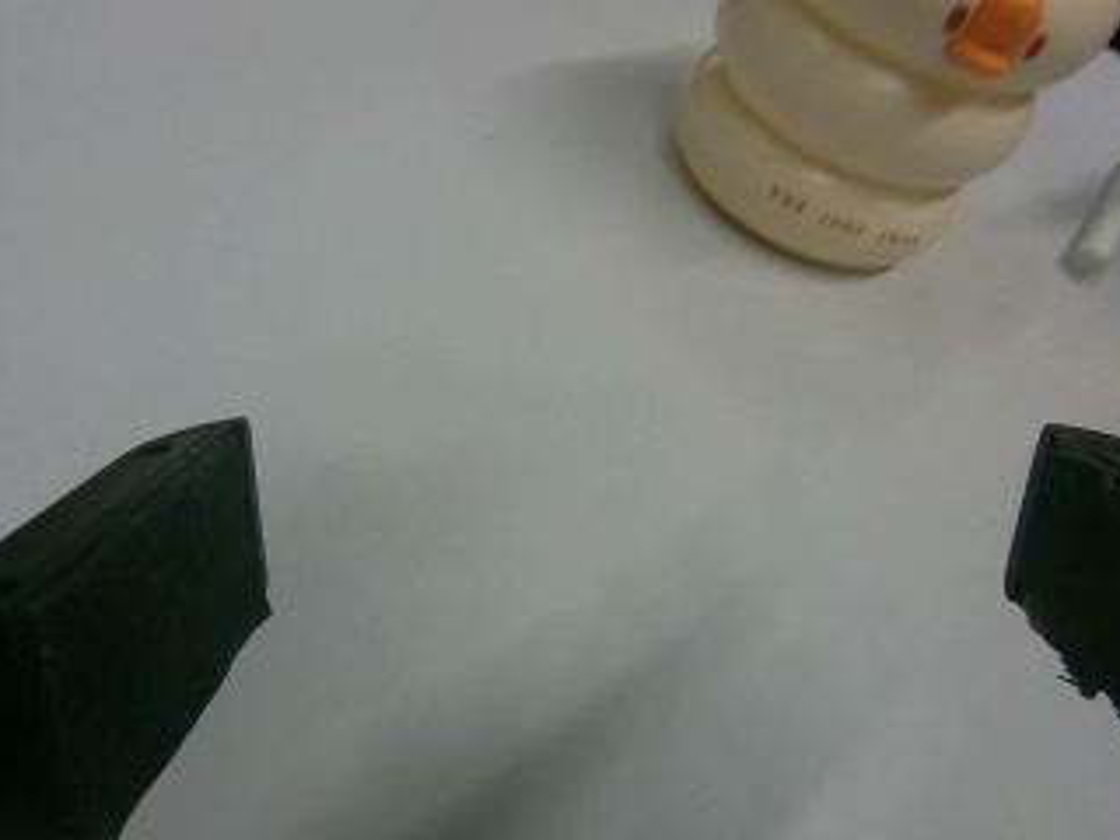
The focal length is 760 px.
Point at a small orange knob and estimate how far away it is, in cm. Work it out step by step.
Position in the image: (1002, 43)
Edges: (953, 38), (1037, 38)
Size in the image = 1037 - 953 = 84 px
True size ≈ 2.0 cm
Depth = focal length · true size / size in the image = 760 · 2.0 / 84 = 18.1 cm
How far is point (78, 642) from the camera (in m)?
0.060
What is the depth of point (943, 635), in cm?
17.8
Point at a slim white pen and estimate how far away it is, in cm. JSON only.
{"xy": [1090, 253], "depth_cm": 29.4}
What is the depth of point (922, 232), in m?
0.241
